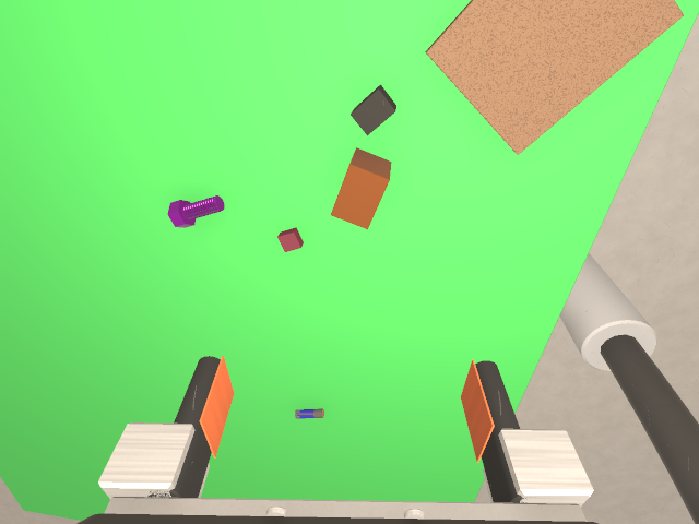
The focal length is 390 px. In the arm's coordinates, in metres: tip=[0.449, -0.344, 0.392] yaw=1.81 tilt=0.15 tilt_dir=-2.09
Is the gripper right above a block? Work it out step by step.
Block: at (362, 189)
Where the gripper would land: (384, 146)
Error right in the image ~ -0.018 m
Error up in the image ~ -0.028 m
Image right, in the arm's axes = (cos(yaw), sin(yaw)) = (cos(1.81), sin(1.81)) = (-0.237, 0.972)
Image up, in the arm's axes = (-sin(yaw), cos(yaw)) = (-0.972, -0.237)
Move = error right * image right + error up * image up = -0.018 * (-0.237, 0.972) + (-0.028) * (-0.972, -0.237) = (0.031, -0.011) m
New position = tip + move = (0.449, -0.344) + (0.031, -0.011) = (0.480, -0.355) m
Length of the move = sqrt(0.031**2 + (-0.011)**2) = 0.033 m
Lined up (within 0.02 m)? 0.033 >= 0.02, so no
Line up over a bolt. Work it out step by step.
Bolt: at (190, 211)
Where the gripper would land: (384, 146)
Error right in the image ~ -0.233 m
Error up in the image ~ -0.082 m
Image right, in the arm's axes = (cos(yaw), sin(yaw)) = (cos(1.81), sin(1.81)) = (-0.237, 0.972)
Image up, in the arm's axes = (-sin(yaw), cos(yaw)) = (-0.972, -0.237)
Move = error right * image right + error up * image up = -0.233 * (-0.237, 0.972) + (-0.082) * (-0.972, -0.237) = (0.135, -0.207) m
New position = tip + move = (0.449, -0.344) + (0.135, -0.207) = (0.584, -0.551) m
Length of the move = sqrt(0.135**2 + (-0.207)**2) = 0.247 m
Lined up before the move (within 0.02 m)? 0.247 >= 0.02, so no
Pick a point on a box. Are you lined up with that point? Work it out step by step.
Box: at (543, 56)
Where the gripper would land: (384, 146)
Error right in the image ~ 0.141 m
Error up in the image ~ 0.092 m
Image right, in the arm's axes = (cos(yaw), sin(yaw)) = (cos(1.81), sin(1.81)) = (-0.237, 0.972)
Image up, in the arm's axes = (-sin(yaw), cos(yaw)) = (-0.972, -0.237)
Move = error right * image right + error up * image up = 0.141 * (-0.237, 0.972) + 0.092 * (-0.972, -0.237) = (-0.123, 0.115) m
New position = tip + move = (0.449, -0.344) + (-0.123, 0.115) = (0.326, -0.229) m
Length of the move = sqrt((-0.123)**2 + 0.115**2) = 0.168 m
Lined up (within 0.02 m)? 0.168 >= 0.02, so no
